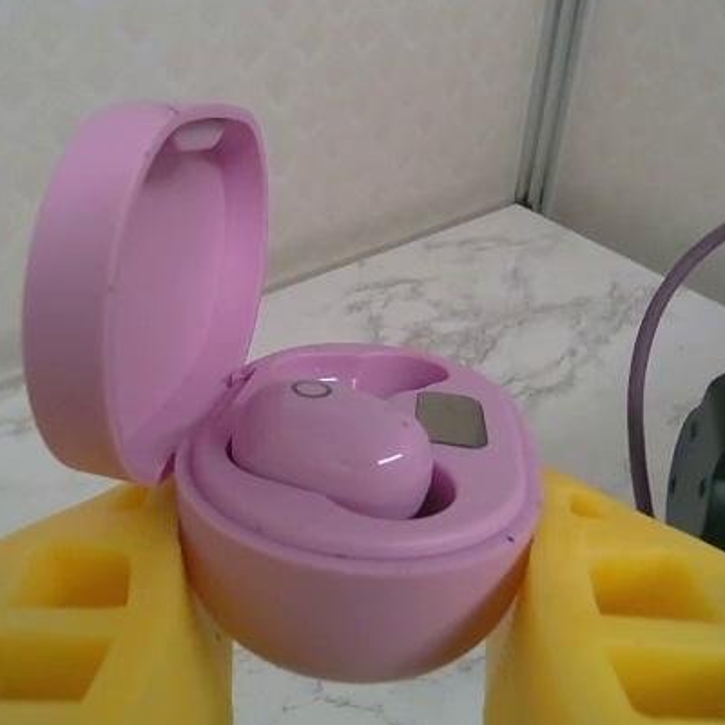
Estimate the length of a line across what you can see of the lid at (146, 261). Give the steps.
Actual size ≈ 3.9 cm
Edges: (111, 475), (172, 106)
Size in pixels = √((172 - 111)² + (475 - 106)²) = 374 px
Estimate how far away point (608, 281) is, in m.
0.74
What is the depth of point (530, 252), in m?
0.79
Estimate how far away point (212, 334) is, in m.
0.11
